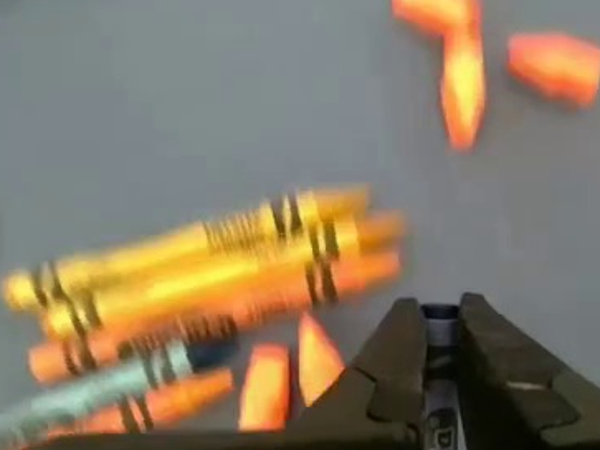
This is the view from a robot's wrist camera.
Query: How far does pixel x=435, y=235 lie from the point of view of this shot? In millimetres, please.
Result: 136 millimetres
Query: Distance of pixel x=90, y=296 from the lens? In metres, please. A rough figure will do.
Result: 0.14 metres
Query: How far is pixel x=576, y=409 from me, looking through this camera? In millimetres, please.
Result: 58 millimetres
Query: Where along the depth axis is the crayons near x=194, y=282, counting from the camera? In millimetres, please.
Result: 136 millimetres
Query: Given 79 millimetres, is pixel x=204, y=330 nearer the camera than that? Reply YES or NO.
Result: NO
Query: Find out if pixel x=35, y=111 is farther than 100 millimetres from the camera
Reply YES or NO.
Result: YES
